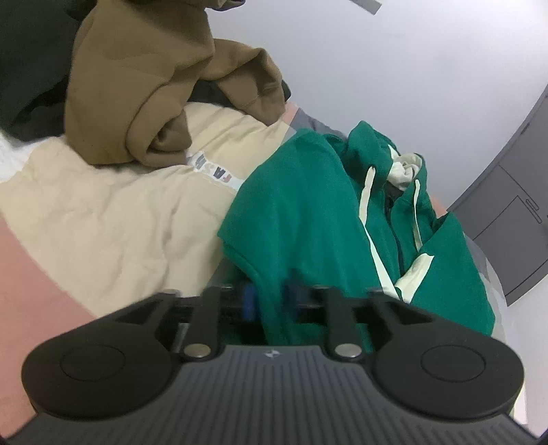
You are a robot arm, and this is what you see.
**how about the spot at pixel (210, 341), is it farther than 4 inches from the camera
Reply YES or NO.**
NO

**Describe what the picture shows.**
A dark gripper is close to a crumpled green garment with pale strips on a cream and pink fabric surface, with a brown and black garment lying at the upper left.

**Where along the depth axis is the crumpled brown hoodie at (154, 86), counting from the camera?**
9.2 inches

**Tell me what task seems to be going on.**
The gripper seems to be handling clothes, perhaps to pick up or sort them.

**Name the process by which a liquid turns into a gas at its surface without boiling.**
Evaporation

